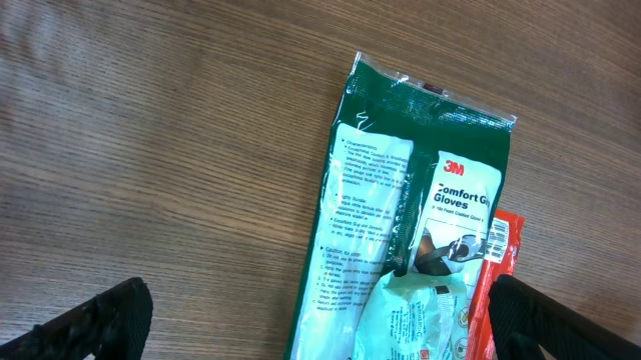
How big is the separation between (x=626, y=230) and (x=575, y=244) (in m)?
0.060

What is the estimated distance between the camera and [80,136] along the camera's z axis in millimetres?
175

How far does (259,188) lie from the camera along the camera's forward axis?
0.657 feet

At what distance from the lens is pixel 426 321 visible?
7.23 inches

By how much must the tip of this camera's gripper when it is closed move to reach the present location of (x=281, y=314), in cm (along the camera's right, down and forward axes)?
(-2.5, 5.1, 11.0)

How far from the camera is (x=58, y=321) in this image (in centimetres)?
6.8

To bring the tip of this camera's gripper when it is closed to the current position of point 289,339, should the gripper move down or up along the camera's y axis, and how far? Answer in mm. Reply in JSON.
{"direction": "down", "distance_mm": 64}

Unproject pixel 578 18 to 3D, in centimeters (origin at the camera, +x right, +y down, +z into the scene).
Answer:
(21.1, -13.4, 26.5)

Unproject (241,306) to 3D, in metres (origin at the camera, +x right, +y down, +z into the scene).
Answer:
(-0.049, 0.077, 0.198)

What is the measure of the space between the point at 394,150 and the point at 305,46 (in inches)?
3.42

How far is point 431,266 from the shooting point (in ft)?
0.715

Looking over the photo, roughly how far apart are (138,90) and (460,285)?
0.745ft

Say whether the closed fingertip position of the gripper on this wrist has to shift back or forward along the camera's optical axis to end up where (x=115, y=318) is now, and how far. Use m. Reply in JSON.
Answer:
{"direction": "back", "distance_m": 0.022}

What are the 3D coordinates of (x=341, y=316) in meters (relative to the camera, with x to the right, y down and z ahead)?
(0.011, 0.083, 0.197)

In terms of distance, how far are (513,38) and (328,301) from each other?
23.8 centimetres

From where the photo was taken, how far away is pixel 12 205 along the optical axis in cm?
16.7

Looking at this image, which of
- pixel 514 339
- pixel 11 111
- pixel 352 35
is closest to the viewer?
pixel 514 339

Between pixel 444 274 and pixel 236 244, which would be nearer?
pixel 236 244

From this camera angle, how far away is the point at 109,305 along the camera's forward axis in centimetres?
7.4

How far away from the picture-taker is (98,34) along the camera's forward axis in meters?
0.176

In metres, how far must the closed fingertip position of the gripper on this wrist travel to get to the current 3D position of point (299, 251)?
0.113

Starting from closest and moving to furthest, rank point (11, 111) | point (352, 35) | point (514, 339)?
point (514, 339)
point (11, 111)
point (352, 35)

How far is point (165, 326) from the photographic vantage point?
0.614 feet

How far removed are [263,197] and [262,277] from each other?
5.0 centimetres

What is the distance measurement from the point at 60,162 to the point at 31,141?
1.7 centimetres

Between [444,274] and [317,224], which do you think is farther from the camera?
[444,274]
